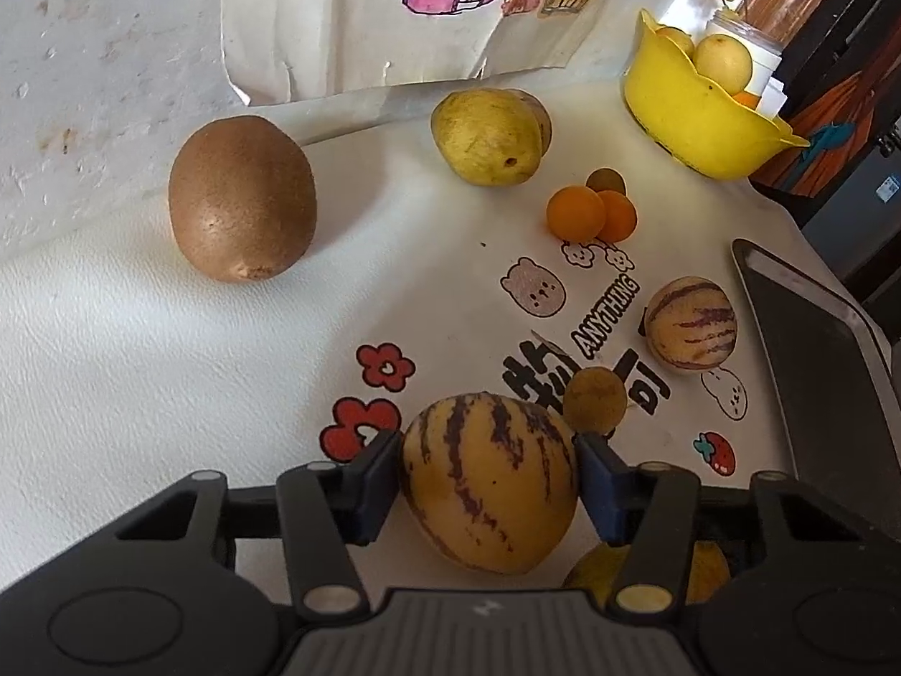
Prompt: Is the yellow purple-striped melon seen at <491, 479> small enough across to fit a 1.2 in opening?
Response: No

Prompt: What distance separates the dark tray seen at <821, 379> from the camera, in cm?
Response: Approximately 35.9 cm

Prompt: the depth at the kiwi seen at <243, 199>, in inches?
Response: Approximately 6.1 in

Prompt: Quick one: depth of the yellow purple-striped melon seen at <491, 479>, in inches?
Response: Approximately 4.8 in

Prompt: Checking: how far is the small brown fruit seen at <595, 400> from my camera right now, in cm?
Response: Approximately 20.5 cm

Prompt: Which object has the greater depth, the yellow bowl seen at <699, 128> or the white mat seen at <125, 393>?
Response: The yellow bowl

